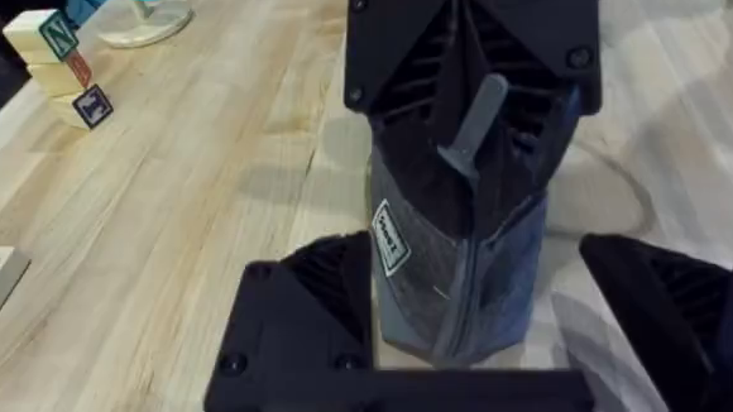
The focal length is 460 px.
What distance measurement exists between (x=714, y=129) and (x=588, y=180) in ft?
0.35

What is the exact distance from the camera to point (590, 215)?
284 mm

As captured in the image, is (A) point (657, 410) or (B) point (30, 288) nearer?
(A) point (657, 410)

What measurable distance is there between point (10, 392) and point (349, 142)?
255mm

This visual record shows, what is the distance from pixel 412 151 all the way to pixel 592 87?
0.06 meters

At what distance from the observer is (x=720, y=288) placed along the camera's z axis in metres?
0.12

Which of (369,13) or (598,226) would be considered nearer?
(369,13)

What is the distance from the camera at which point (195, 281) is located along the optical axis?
0.28m

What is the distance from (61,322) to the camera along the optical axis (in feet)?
0.91

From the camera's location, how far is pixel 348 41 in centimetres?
17.2

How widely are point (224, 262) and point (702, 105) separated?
1.171 ft

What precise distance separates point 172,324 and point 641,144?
326mm

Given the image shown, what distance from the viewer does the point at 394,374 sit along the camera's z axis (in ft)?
0.33

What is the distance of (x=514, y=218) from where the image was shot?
0.15 metres

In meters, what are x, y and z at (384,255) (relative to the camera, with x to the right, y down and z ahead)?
(0.009, 0.025, 0.232)

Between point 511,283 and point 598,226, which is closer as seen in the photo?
point 511,283

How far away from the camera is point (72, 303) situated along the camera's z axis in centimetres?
28.5

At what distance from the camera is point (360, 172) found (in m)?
0.33

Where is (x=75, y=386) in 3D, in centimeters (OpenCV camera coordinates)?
(-15.7, 9.7, 24.9)

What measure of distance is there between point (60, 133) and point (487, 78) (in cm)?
40.4

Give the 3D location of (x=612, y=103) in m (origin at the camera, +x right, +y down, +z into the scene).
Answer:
(0.188, -0.079, 0.349)

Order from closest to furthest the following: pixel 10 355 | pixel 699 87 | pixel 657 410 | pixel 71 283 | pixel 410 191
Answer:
pixel 410 191 → pixel 657 410 → pixel 10 355 → pixel 71 283 → pixel 699 87

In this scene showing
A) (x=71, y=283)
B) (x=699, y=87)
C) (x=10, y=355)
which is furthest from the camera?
(x=699, y=87)
